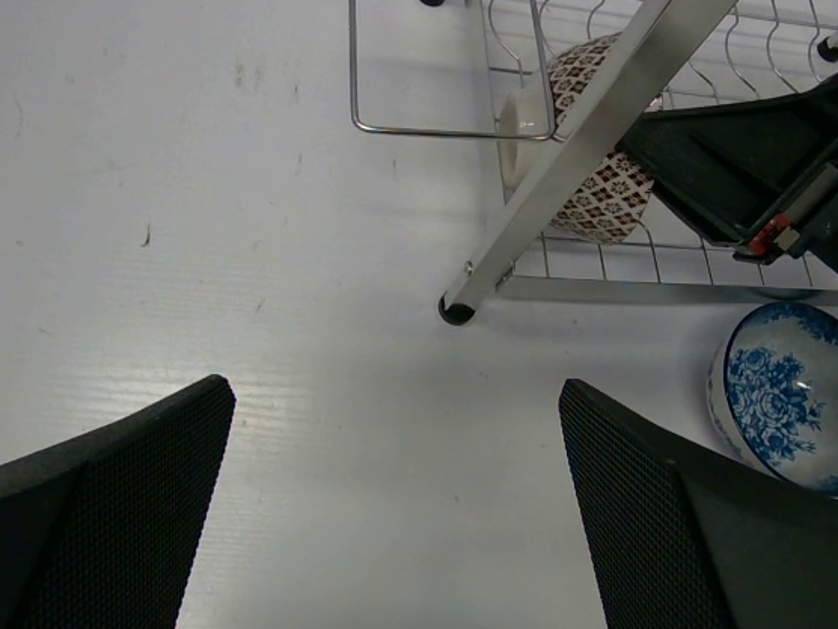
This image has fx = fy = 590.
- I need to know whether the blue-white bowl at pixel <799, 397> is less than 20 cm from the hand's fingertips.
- No
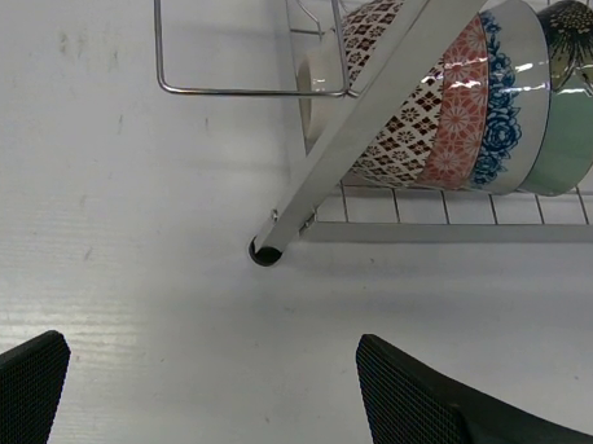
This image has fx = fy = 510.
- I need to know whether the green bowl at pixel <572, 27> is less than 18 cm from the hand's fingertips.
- No
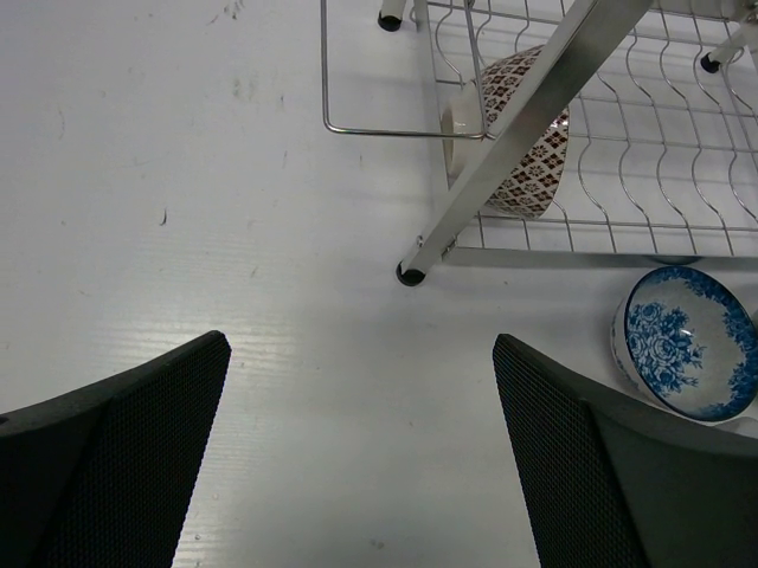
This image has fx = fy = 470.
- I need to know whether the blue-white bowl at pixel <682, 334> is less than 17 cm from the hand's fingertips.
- No
